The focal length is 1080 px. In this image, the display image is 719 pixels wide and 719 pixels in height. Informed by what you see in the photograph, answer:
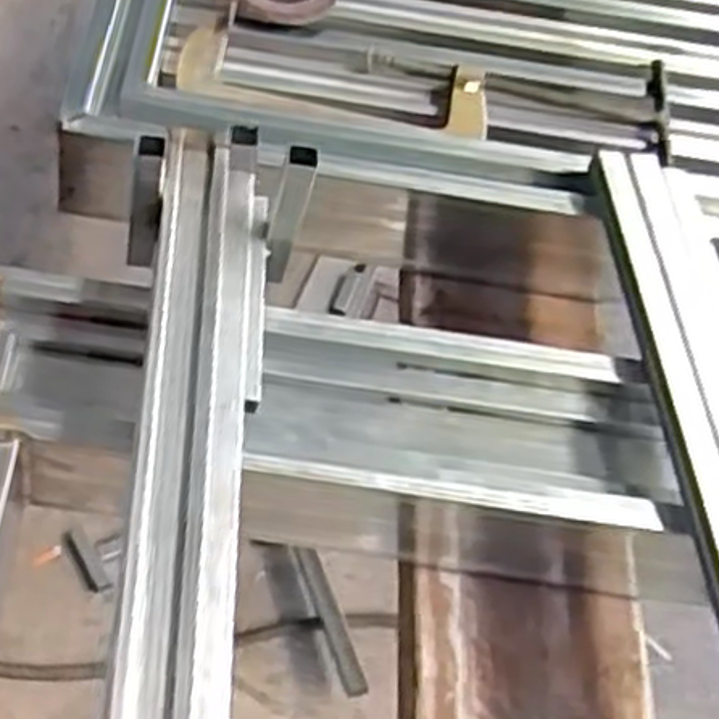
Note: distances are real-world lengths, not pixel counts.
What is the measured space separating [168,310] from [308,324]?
0.315 ft

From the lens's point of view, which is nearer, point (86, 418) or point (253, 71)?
point (86, 418)

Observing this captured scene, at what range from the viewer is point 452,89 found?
2.832 feet

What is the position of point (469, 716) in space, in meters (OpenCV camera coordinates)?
(0.062, 0.212, 0.689)

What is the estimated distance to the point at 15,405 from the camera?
619mm

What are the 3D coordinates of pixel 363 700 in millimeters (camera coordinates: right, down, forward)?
(-2, 398, 1331)

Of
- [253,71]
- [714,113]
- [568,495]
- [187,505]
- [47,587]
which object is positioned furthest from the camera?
[47,587]

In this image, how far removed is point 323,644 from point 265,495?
2.433 feet

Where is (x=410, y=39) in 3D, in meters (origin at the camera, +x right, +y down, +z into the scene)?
(0.041, -0.267, 0.902)

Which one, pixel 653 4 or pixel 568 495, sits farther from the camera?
pixel 653 4

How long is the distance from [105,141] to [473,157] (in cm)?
26.2

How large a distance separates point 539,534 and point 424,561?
0.079m

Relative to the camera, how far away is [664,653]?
1451 millimetres

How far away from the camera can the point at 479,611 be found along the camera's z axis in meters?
0.730

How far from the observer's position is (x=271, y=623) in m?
1.360

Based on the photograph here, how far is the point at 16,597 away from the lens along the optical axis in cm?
129.8

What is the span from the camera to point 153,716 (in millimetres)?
510

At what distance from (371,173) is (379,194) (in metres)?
0.018

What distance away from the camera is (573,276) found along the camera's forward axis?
0.857 meters

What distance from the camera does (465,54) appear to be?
2.963 feet

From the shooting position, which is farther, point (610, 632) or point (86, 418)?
point (610, 632)

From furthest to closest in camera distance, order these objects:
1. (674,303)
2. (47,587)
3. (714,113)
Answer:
(47,587) > (714,113) > (674,303)

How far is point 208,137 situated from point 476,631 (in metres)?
0.353
